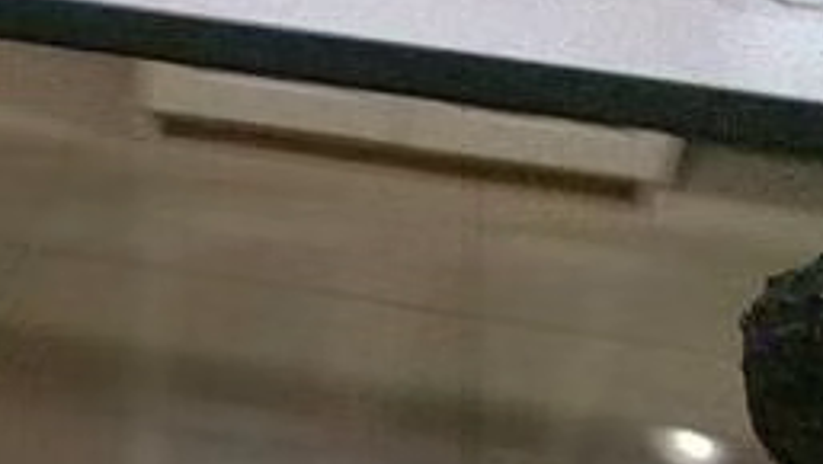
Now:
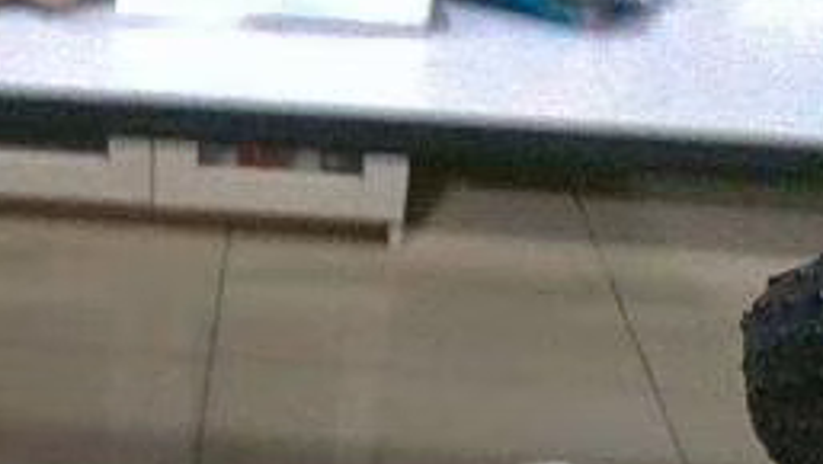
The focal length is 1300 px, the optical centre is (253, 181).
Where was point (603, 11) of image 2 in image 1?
out of view
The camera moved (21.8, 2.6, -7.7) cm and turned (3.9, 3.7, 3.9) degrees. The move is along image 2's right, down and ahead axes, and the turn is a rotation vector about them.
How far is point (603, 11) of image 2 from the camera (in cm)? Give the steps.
Same point in image 1: out of view, so can't triangulate
Depth ≈ 59.9 cm
